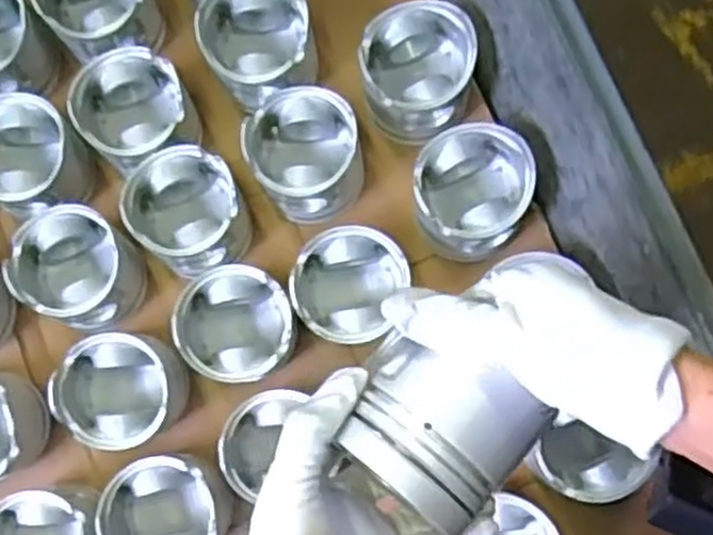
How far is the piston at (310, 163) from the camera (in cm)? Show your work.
Endpoints: (302, 86), (302, 223)
Physical size ≈ 11.9 cm
Size in the image = 223 - 86 = 137 px
Focal length ≈ 830 px
Depth = focal length · physical size / size in the image = 830 · 11.9 / 137 = 72.1 cm
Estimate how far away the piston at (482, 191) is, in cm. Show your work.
Endpoints: (474, 122), (474, 261)
Physical size ≈ 11.5 cm
Size in the image = 261 - 122 = 139 px
Depth = focal length · physical size / size in the image = 830 · 11.5 / 139 = 68.7 cm
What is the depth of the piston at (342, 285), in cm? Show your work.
Endpoints: (288, 285), (411, 285)
Physical size ≈ 10.3 cm
Size in the image = 411 - 288 = 123 px
Depth = focal length · physical size / size in the image = 830 · 10.3 / 123 = 69.5 cm
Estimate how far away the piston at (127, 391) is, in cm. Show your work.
Endpoints: (47, 391), (189, 391)
Physical size ≈ 11.9 cm
Size in the image = 189 - 47 = 142 px
Depth = focal length · physical size / size in the image = 830 · 11.9 / 142 = 69.6 cm
